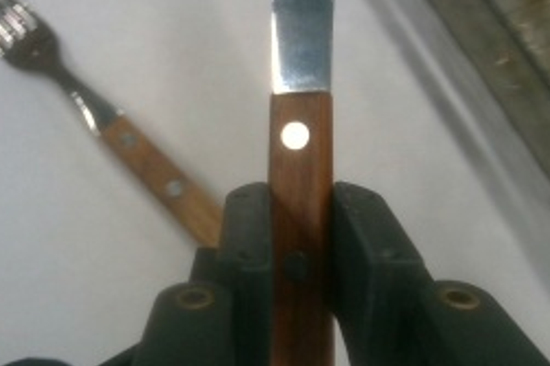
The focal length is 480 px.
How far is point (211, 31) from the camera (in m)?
0.208
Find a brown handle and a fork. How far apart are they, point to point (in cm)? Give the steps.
Brown handle: at (172, 187), depth ~ 17.6 cm
Fork: at (14, 31), depth ~ 20.7 cm
Offset in the image plane ~ 10.1 cm
Depth offset = 20.7 - 17.6 = 3.1 cm
Distance = sqrt(offset in the image plane**2 + depth offset**2) = sqrt(10.1**2 + 3.1**2) = 10.6 cm
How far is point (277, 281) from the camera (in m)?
0.085
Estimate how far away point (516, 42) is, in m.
0.170
